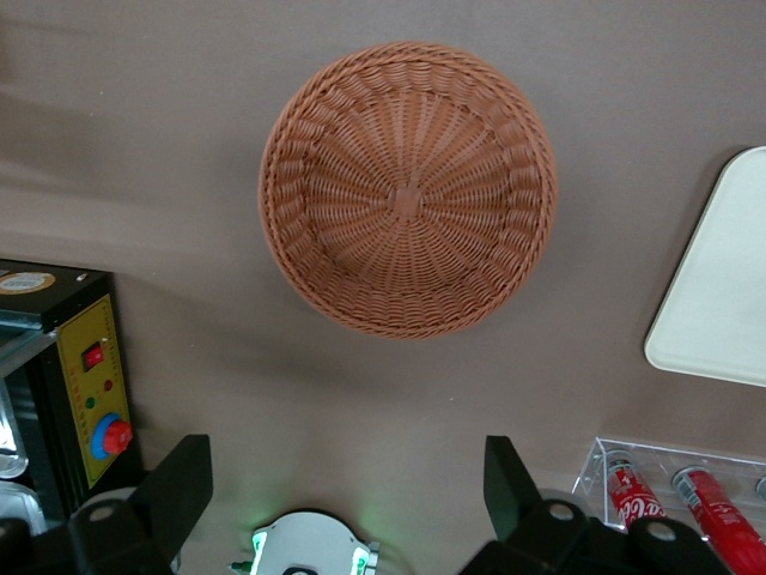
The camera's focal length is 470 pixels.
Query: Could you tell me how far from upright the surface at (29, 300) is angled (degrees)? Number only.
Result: 0
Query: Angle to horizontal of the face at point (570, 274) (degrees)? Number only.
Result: 0
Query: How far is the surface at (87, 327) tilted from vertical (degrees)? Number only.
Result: 2
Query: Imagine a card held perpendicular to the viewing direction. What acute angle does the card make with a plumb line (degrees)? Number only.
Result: 66
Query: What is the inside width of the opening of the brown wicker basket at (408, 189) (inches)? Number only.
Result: 10.8
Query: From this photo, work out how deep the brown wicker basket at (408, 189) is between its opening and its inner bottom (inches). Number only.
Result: 1.7
